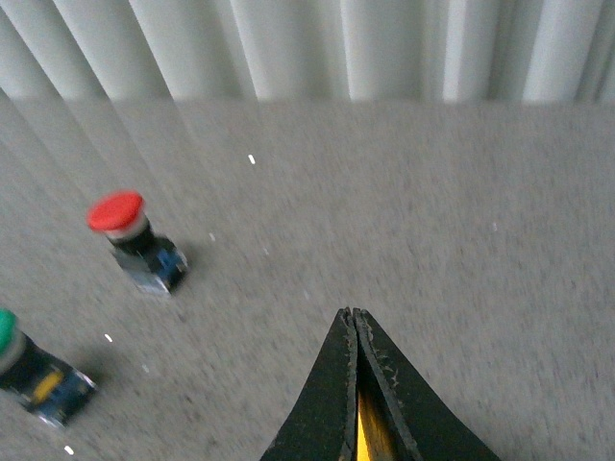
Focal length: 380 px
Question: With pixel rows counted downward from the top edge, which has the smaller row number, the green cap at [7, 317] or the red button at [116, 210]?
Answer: the red button

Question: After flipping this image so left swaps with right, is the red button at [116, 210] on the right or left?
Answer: right

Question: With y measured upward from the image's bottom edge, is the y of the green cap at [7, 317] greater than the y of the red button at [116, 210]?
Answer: no

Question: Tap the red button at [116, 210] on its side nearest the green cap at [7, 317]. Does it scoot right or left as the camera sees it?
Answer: right

